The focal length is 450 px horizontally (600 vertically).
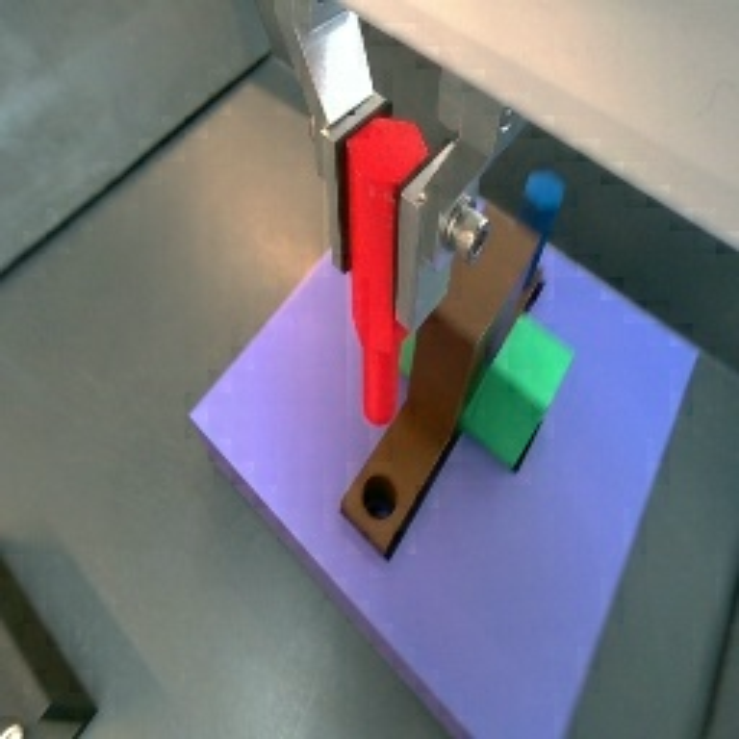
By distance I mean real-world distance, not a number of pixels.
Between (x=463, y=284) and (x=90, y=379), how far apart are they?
28.4 cm

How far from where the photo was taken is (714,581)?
28.4cm

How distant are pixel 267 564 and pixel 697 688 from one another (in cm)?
26.0

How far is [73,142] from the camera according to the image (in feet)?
1.296

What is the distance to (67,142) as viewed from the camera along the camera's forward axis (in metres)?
0.393

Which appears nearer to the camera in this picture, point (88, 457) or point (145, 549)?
point (145, 549)

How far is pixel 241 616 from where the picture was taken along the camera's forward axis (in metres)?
0.272

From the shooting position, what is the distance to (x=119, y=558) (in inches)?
11.21

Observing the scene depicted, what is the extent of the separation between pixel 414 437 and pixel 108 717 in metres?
0.209

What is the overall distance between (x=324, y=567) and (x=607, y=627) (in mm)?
179

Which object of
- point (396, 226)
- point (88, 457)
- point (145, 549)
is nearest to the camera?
point (396, 226)

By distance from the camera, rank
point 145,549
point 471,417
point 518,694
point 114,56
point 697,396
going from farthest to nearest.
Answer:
point 114,56 → point 697,396 → point 145,549 → point 471,417 → point 518,694

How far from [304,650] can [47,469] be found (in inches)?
7.93

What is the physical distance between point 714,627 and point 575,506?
4.67 inches

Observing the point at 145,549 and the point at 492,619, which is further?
the point at 145,549

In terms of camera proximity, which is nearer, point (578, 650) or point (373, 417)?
point (373, 417)

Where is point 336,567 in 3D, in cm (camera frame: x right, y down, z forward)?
(-1.3, 7.7, 23.3)

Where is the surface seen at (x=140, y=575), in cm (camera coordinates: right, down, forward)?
(-13.9, 9.7, 28.1)

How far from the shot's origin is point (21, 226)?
37.6cm

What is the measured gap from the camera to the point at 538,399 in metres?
0.211

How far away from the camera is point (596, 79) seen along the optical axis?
0.063m

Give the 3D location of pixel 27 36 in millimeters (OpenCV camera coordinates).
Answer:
(-281, -211, 377)

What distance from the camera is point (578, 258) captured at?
15.08 inches
